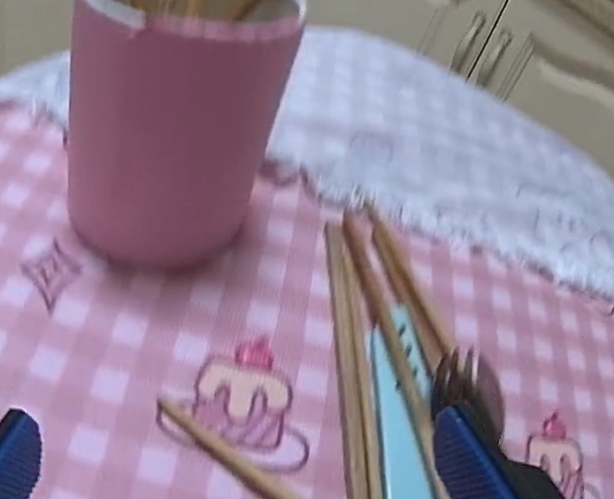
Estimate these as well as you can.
* **lens-to-spot at pixel (215, 142) distance:** 17.6 centimetres
* **the spot at pixel (273, 369) depth from viewpoint:** 20.5 centimetres
* **nearer to lens (the spot at pixel (57, 389) / the spot at pixel (254, 161)):** The spot at pixel (57, 389)
* **the spot at pixel (477, 102) to the spot at pixel (90, 395) dist:** 35.3 centimetres
* **camera depth of the spot at pixel (413, 14):** 82.1 centimetres
* **measured distance the spot at pixel (254, 161) to the spot at pixel (413, 14):** 73.5 centimetres
* **spatial distance the spot at pixel (57, 389) to the spot at pixel (273, 369):** 8.1 centimetres
* **measured depth of the spot at pixel (477, 102):** 40.3 centimetres
